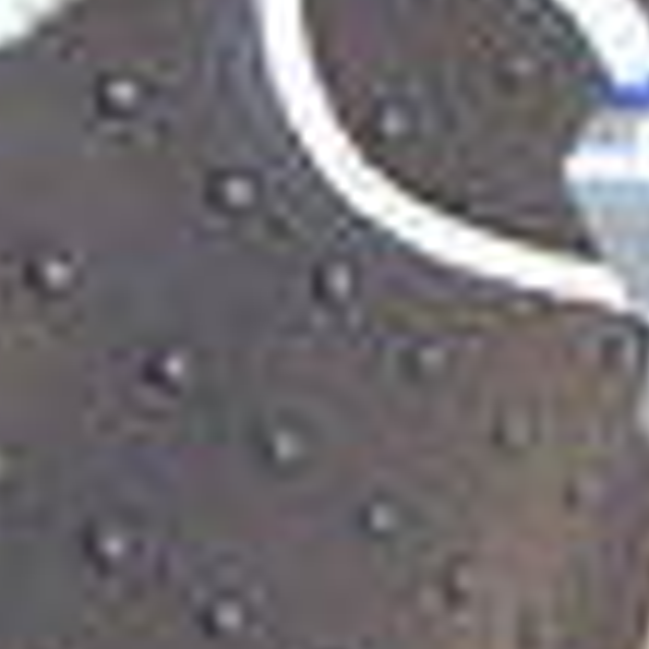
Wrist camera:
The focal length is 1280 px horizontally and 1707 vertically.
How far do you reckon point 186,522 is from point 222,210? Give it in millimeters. 40 mm
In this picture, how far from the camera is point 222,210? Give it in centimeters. 21.7 cm
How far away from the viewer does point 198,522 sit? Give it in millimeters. 210 mm
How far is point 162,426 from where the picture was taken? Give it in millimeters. 205 mm
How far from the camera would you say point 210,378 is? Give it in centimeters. 21.0 cm
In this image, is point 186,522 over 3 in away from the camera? yes
